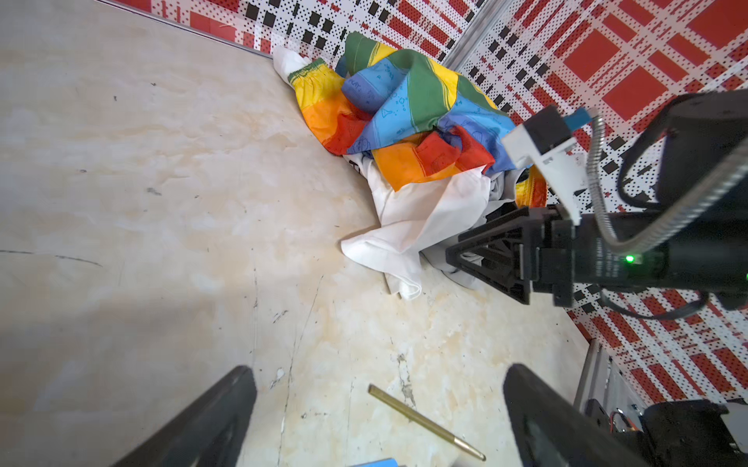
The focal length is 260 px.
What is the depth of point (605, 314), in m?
0.590
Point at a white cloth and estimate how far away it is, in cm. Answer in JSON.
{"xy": [424, 213], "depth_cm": 34.5}
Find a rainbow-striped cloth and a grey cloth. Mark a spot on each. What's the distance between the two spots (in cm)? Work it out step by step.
Rainbow-striped cloth: at (409, 114), depth ≈ 36.3 cm
Grey cloth: at (502, 193), depth ≈ 40.1 cm
Gap in the image plane ≈ 17.6 cm
Depth gap = 40.1 − 36.3 = 3.8 cm
Distance = √(gap in the image plane² + depth gap²) = √(17.6² + 3.8²) = 18.0 cm
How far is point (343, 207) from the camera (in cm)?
36.2
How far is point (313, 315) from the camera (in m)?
0.254
